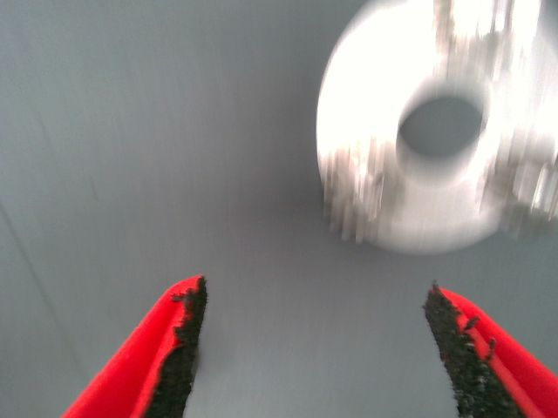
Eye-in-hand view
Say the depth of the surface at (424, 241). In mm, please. 219 millimetres
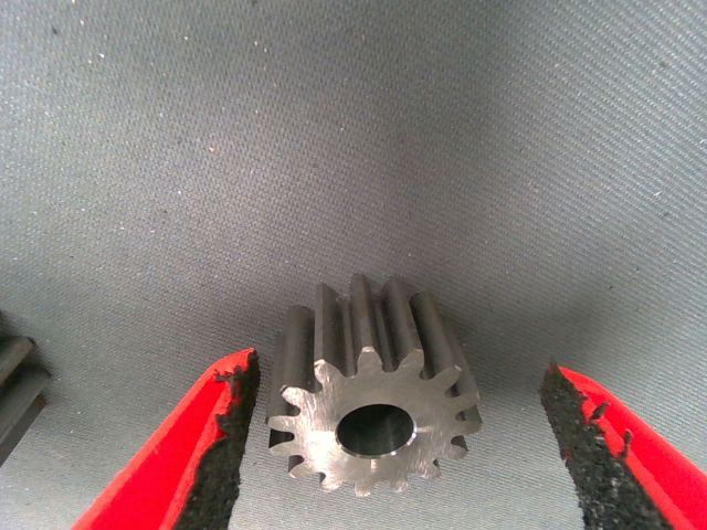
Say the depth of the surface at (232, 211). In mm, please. 85 millimetres
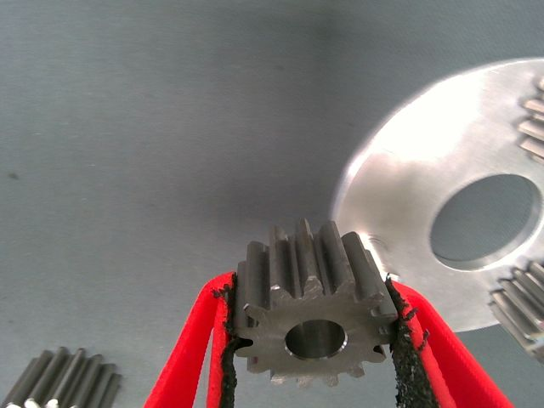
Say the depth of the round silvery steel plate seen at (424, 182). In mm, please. 140 millimetres
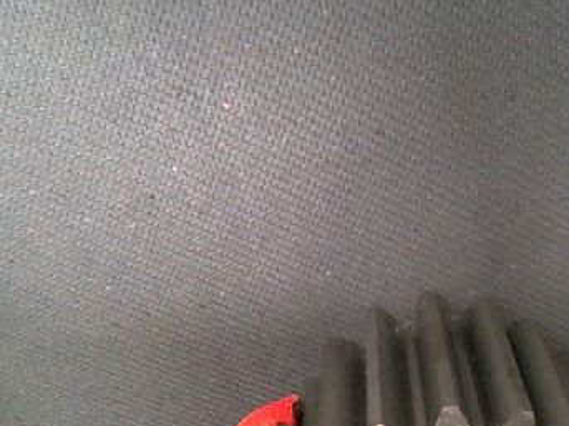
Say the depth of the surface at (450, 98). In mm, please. 79 millimetres
